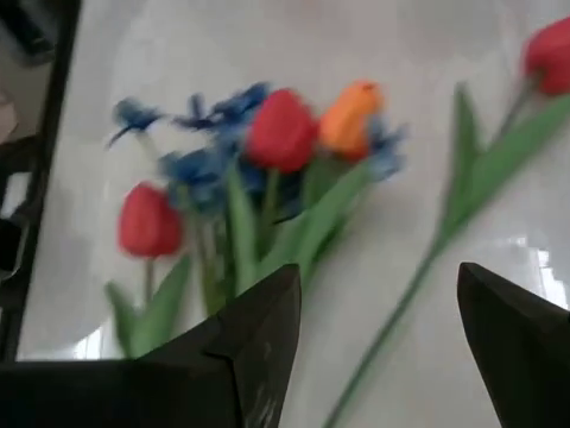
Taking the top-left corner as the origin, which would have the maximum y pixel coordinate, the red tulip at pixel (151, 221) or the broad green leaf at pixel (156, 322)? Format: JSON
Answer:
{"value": "the broad green leaf"}
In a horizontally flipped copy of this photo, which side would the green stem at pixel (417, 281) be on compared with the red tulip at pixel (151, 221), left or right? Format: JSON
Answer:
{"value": "left"}
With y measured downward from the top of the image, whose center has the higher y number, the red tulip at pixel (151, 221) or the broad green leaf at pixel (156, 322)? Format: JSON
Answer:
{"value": "the broad green leaf"}
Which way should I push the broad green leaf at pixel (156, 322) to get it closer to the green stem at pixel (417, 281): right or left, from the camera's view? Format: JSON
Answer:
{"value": "right"}
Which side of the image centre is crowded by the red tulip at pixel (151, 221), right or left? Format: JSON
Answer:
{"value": "left"}
